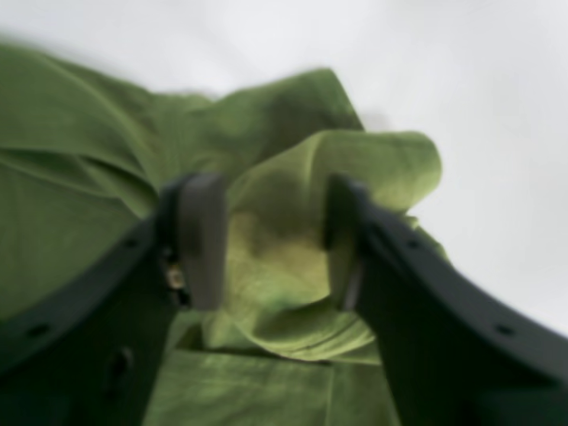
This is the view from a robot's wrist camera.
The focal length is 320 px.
For this image, determine the depth of the surface at 13,189. In cm, please.
Answer:
18.5 centimeters
If I'm looking through this camera, how far away is the surface at 147,129 (cm)?
Answer:
17.2 centimeters
i need the depth for the surface at 341,39
In cm, please.
Answer:
18.2 centimeters
What distance separates the surface at 38,190 from the camera (cm)?
Answer:
18.5 centimeters
Estimate the true distance between the surface at 147,129 and the surface at 287,32. In cm, please.
Answer:
9.7 centimeters
please estimate depth for the surface at 465,22
In cm, please.
Answer:
17.4 centimeters
How far away does the surface at 37,54 sit from the point where this was shot (cm)?
Answer:
18.9 centimeters
